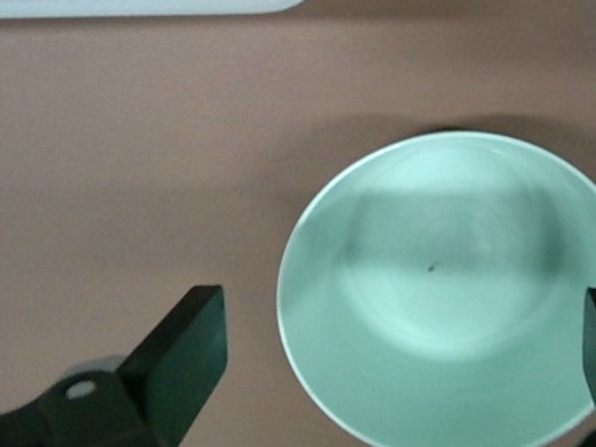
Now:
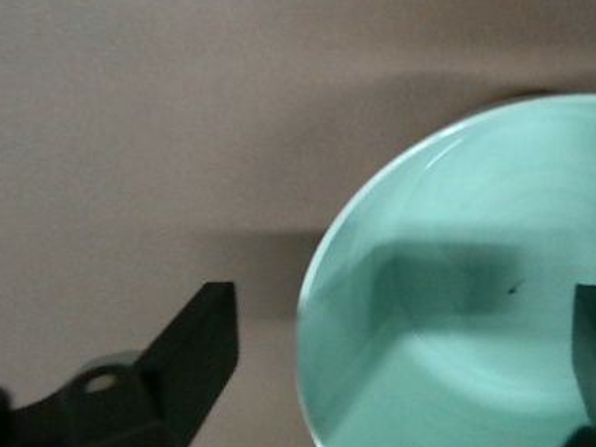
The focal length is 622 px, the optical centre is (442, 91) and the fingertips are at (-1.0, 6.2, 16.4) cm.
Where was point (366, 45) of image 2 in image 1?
[332, 94]
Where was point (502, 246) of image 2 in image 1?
[424, 235]
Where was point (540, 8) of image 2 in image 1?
[451, 71]
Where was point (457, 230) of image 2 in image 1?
[392, 221]
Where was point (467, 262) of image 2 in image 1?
[399, 244]
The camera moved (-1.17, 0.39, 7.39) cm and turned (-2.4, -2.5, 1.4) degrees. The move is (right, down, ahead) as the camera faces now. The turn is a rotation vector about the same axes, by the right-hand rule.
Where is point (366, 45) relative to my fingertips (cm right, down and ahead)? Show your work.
In image 1: (332, 94)
Lens distortion: small
With the camera's turn undone = (332, 94) rotated by (2.4, 2.5, -1.4) degrees = (360, 70)
Disparity in y = 70 - 45 = 25 px
Pixels from centre = 70 - 91 = -21 px
Depth = (focal length · move down - pixels from centre · move ahead) / disparity = (622 · 0.39 - (-21) · 7.39) / 25 = (242.58 - (-155.19)) / 25 = 397.77 / 25 = 15.9 cm
Right of the camera = (x - centre x) · depth / focal length = (366 - 442) · 15.9 / 622 = -1.9 cm
Down from the camera = (y - centre y) · depth / focal length = (45 - 91) · 15.9 / 622 = -1.2 cm
Offset = (right, down, depth) - fingertips = (-1.9, -1.2, 15.9) - (-1.0, 6.2, 16.4) = (-0.9, -7.4, -0.5) cm
Would the fingertips close on that exact spot? no
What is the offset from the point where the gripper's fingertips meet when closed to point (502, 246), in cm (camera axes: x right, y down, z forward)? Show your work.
In image 1: (424, 235)
Lens distortion: small
With the camera's turn undone = (424, 235) rotated by (2.4, 2.5, -1.4) degrees = (454, 208)
Disparity in x = 454 - 502 = -48 px
Pixels from centre = 454 - 442 = 12 px
Depth = (focal length · move right - pixels from centre · move ahead) / disparity = (622 · (-1.17) - 12 · 7.39) / (-48) = (-727.74 - 88.68) / (-48) = -816.42 / (-48) = 17.0 cm
Right of the camera = (x - centre x) · depth / focal length = (502 - 442) · 17.0 / 622 = 1.6 cm
Down from the camera = (y - centre y) · depth / focal length = (246 - 91) · 17.0 / 622 = 4.2 cm
Offset = (right, down, depth) - fingertips = (1.6, 4.2, 17.0) - (-1.0, 6.2, 16.4) = (2.6, -2.0, 0.6) cm
Would the fingertips close on that exact spot? no
